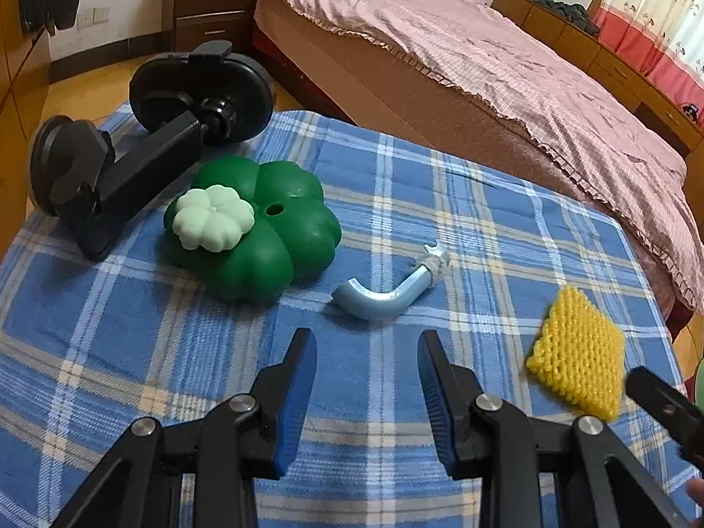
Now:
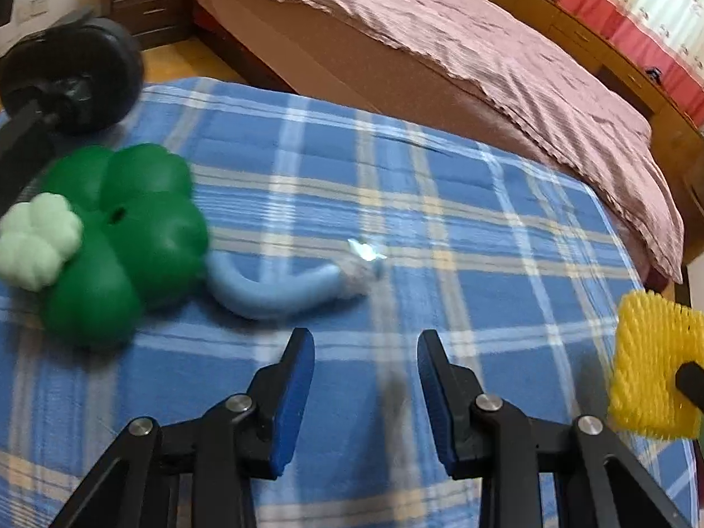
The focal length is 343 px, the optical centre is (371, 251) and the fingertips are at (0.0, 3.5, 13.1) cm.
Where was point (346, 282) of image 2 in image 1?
[432, 276]
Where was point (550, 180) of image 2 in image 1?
[581, 213]
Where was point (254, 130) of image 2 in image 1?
[354, 159]
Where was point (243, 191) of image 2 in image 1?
[353, 205]
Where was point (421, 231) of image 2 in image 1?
[480, 245]
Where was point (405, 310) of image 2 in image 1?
[469, 298]
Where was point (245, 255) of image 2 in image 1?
[357, 250]
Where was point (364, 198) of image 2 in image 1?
[440, 218]
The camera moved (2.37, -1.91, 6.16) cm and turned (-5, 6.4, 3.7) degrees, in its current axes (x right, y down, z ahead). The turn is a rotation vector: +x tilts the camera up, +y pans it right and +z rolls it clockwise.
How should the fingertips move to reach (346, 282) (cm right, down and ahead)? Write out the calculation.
In image 1: (432, 276)
Lens distortion: small
With the camera's turn undone = (432, 276) rotated by (5, -6.4, -3.7) degrees = (393, 243)
Disparity in x = 393 - 346 = 47 px
Pixels from centre = 393 - 371 = 22 px
Depth = (focal length · move right - pixels from centre · move ahead) / disparity = (343 · 2.37 - 22 · 6.16) / 47 = (812.91 - 135.52) / 47 = 677.39 / 47 = 14.4 cm
Right of the camera = (x - centre x) · depth / focal length = (346 - 371) · 14.4 / 343 = -1.0 cm
Down from the camera = (y - centre y) · depth / focal length = (282 - 251) · 14.4 / 343 = 1.3 cm
Offset = (right, down, depth) - fingertips = (-1.0, 1.3, 14.4) - (0.0, 3.5, 13.1) = (-1.0, -2.2, 1.3) cm
Is that point where the fingertips would close? no
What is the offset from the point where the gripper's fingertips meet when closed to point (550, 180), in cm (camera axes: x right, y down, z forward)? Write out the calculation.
In image 1: (581, 213)
Lens distortion: too large to triangulate
Estimated depth ≈ 28.5 cm
Right of the camera ≈ 16.7 cm
Down from the camera ≈ -6.6 cm
Offset = (right, down, depth) - fingertips = (16.7, -6.6, 28.5) - (0.0, 3.5, 13.1) = (16.7, -10.1, 15.4) cm
Is that point where the fingertips would close? no
